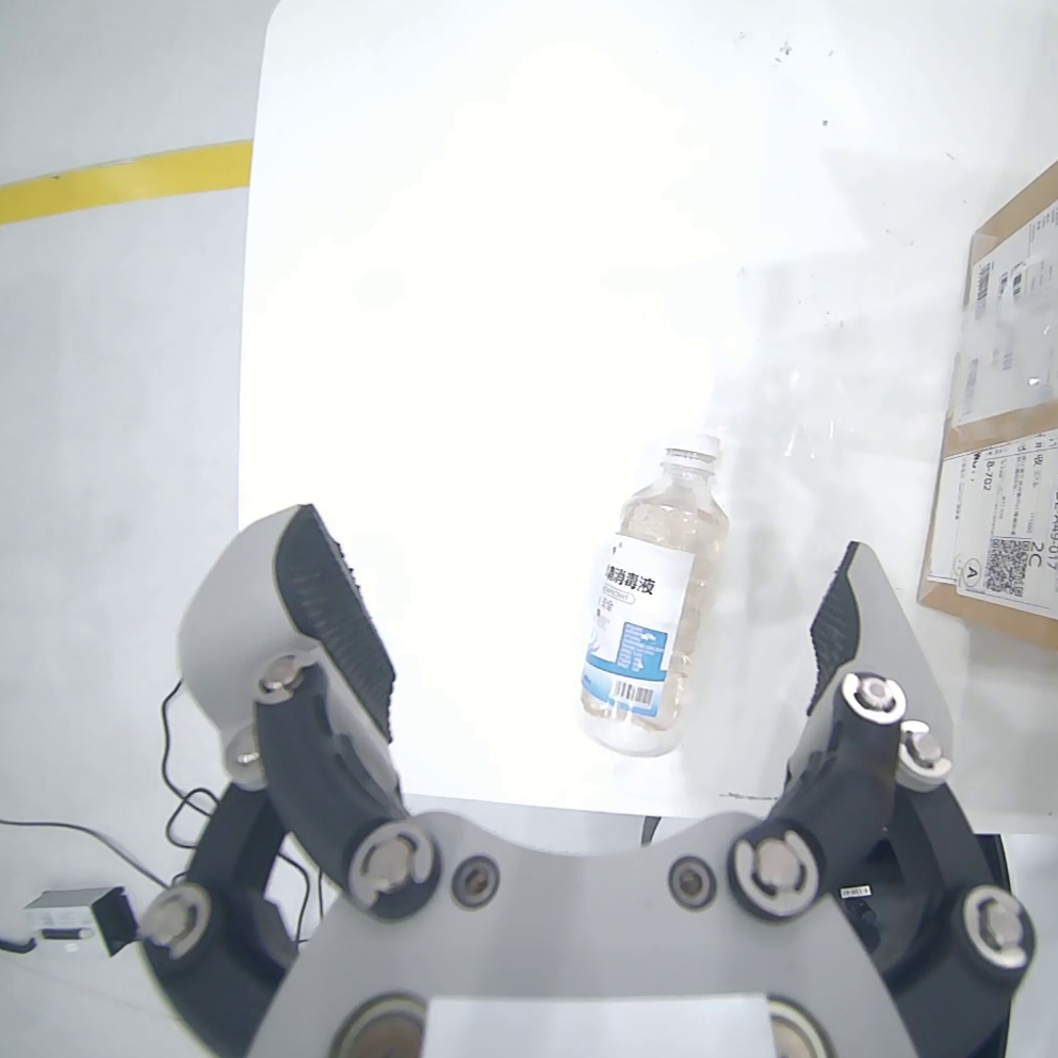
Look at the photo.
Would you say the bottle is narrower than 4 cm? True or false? False
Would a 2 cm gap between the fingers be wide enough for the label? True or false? False
